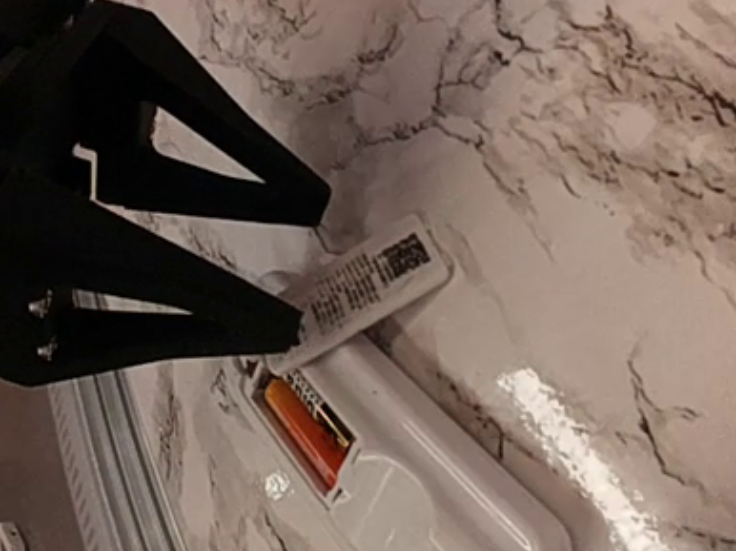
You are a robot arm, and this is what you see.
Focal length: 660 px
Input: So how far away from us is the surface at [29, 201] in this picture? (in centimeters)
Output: Looks like 12.3 centimeters.
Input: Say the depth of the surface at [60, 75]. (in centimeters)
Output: Maybe 14.3 centimeters.
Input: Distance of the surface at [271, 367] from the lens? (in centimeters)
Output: Maybe 18.3 centimeters.
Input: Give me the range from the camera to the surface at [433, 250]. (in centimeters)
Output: Roughly 17.5 centimeters from the viewpoint.
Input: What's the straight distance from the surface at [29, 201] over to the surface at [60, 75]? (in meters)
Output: Around 0.039 meters, point to point.
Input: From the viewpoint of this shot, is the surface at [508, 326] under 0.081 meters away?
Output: No.
